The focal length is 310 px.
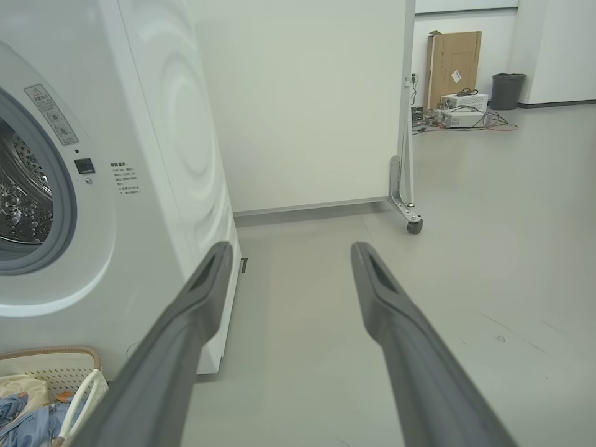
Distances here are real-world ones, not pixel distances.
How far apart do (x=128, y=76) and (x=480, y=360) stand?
766 mm

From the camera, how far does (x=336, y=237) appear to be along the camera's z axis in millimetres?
1088

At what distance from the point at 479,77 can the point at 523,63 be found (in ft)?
1.127

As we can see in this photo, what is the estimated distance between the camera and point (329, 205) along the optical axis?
1.166m

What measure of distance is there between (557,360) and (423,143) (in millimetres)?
1733

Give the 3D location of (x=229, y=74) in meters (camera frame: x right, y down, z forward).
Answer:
(-0.208, -0.447, 0.932)

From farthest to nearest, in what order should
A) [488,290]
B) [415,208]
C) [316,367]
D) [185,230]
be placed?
1. [415,208]
2. [488,290]
3. [316,367]
4. [185,230]

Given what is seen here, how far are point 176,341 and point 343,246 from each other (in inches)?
38.44

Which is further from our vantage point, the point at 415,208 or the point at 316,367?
the point at 415,208

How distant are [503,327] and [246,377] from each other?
574 millimetres

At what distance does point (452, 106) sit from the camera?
2725mm

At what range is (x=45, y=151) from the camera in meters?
0.389

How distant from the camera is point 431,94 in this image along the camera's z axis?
299.0 cm

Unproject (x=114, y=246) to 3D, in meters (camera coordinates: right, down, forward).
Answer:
(-0.275, 0.033, 0.437)

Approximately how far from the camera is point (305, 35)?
912mm

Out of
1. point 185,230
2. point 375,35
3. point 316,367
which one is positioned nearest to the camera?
point 185,230

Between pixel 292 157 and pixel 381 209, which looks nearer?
pixel 292 157

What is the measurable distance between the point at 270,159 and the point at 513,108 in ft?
9.082

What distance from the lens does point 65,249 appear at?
1.497ft

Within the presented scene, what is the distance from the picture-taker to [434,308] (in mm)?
739

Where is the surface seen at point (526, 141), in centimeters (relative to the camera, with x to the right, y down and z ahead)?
(137.0, -48.8, 191.0)

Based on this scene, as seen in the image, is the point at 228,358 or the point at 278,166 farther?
the point at 278,166

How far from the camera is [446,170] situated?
159.5cm
